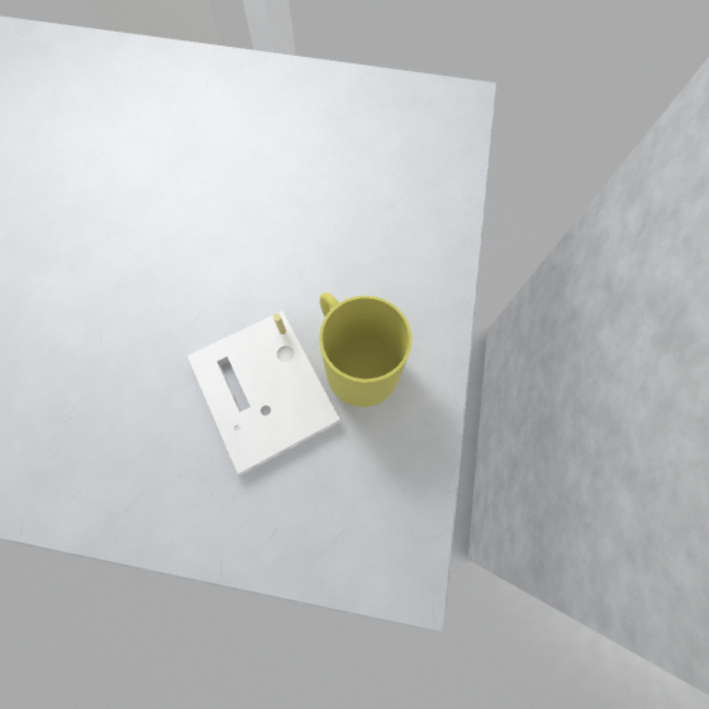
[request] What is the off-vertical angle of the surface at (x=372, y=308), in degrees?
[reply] 0 deg.
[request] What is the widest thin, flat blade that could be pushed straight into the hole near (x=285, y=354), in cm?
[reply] 2.1 cm.
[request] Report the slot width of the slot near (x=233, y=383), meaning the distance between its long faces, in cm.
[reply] 1.4 cm.
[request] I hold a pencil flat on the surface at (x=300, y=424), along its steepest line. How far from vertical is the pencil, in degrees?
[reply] 90 deg.
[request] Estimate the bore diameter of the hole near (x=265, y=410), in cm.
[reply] 1.2 cm.
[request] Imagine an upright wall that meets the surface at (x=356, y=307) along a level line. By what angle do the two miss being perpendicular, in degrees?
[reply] 90 deg.
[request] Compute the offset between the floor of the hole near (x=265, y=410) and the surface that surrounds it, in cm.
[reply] 0.9 cm.
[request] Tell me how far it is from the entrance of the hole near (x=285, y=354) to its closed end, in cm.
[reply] 0.6 cm.
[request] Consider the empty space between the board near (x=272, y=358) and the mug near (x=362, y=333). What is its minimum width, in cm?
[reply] 0.8 cm.
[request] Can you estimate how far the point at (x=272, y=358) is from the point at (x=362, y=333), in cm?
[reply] 11.0 cm.
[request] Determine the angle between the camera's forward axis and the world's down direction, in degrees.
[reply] 19 deg.
